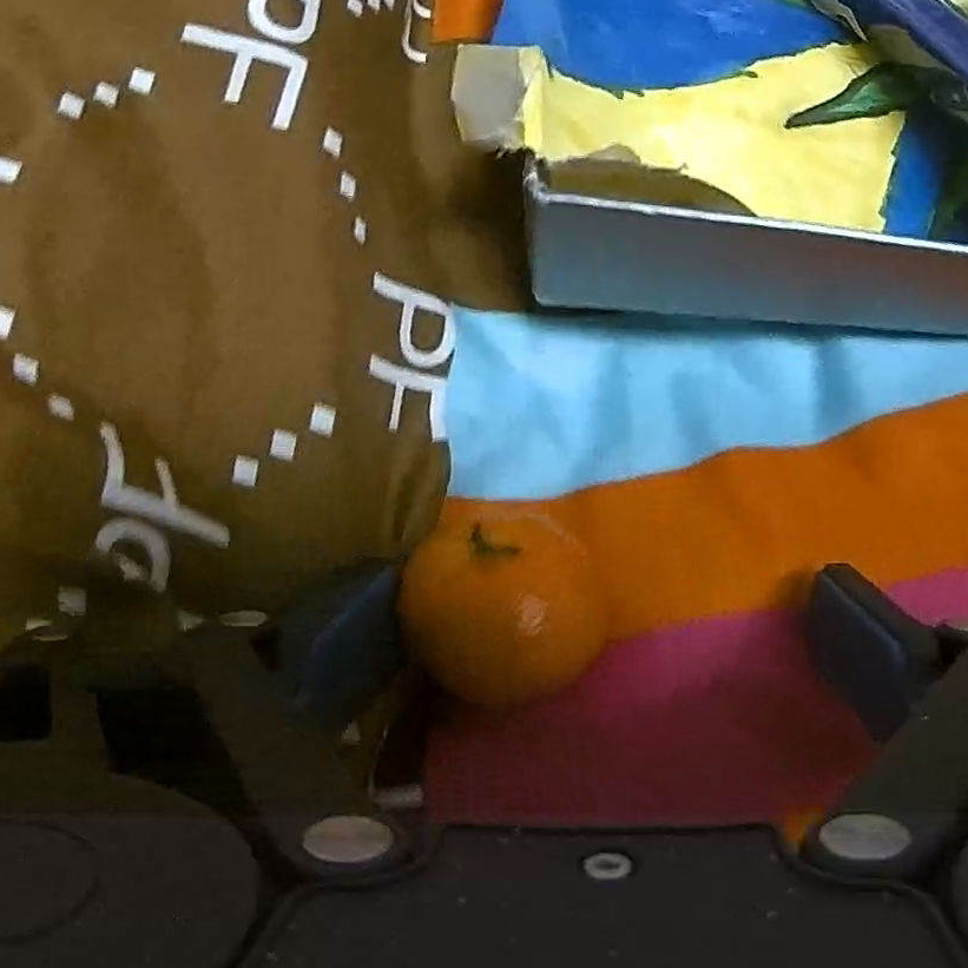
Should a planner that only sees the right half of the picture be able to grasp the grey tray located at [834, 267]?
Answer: yes
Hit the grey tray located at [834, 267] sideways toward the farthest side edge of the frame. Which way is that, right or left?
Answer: left
